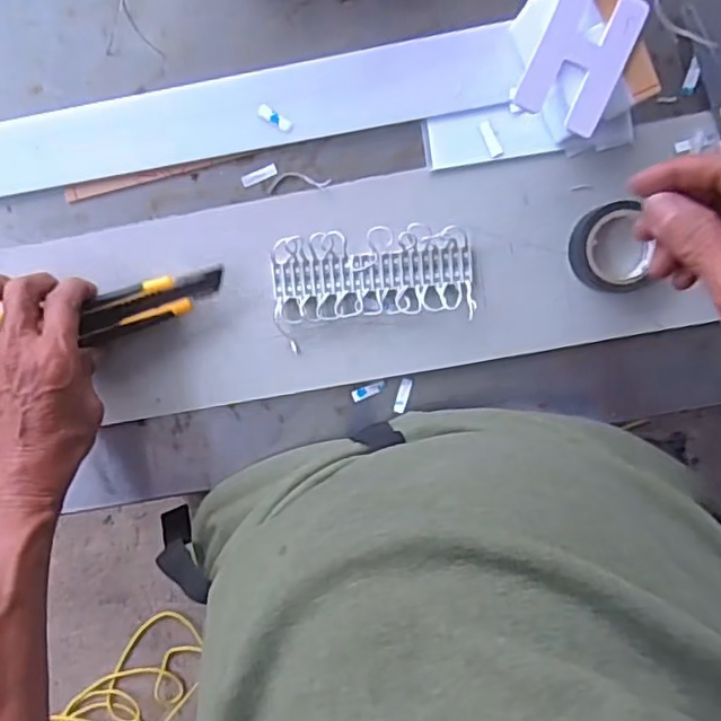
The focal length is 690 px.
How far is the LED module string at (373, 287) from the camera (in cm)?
47.8
